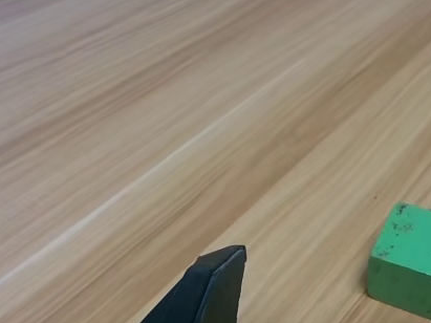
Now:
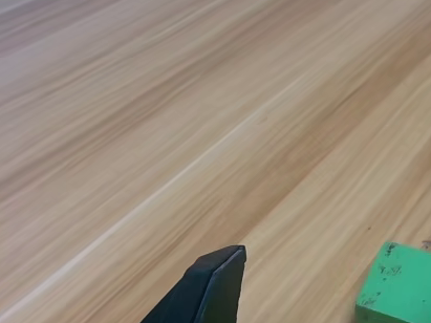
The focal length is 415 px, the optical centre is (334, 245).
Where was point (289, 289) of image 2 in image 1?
[300, 250]
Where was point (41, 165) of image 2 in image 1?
[47, 129]
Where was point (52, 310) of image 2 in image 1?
[66, 265]
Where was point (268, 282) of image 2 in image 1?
[280, 243]
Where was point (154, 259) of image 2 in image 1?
[167, 220]
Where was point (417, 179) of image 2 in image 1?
[421, 155]
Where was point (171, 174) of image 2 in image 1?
[181, 142]
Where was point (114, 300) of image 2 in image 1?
[128, 256]
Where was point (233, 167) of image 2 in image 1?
[242, 137]
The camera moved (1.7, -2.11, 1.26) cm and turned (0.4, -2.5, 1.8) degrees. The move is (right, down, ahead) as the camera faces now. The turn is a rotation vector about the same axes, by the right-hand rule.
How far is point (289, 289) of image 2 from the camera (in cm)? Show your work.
Same point in image 1: (300, 250)
Lens distortion: small
With the camera's turn undone = (300, 250) rotated by (-0.4, 2.5, -1.8) degrees = (318, 254)
Parallax in y = 254 - 289 = -35 px
Pixels from centre = 254 - 245 = 9 px
Depth = (focal length * move down - pixels from centre * move ahead) / parallax = (415 * (-2.11) - 9 * 1.26) / (-35) = (-875.65 - 11.34) / (-35) = -886.99 / (-35) = 25.3 cm
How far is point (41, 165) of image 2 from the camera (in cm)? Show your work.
Same point in image 1: (47, 129)
Lens distortion: small
With the camera's turn undone = (47, 129) rotated by (-0.4, 2.5, -1.8) degrees = (70, 144)
Parallax in x = 70 - 41 = 29 px
Pixels from centre = 70 - 334 = -264 px
Depth = (focal length * move right - pixels from centre * move ahead) / parallax = (415 * 1.7 - (-264) * 1.26) / 29 = (705.5 - (-332.64)) / 29 = 1038.14 / 29 = 35.8 cm
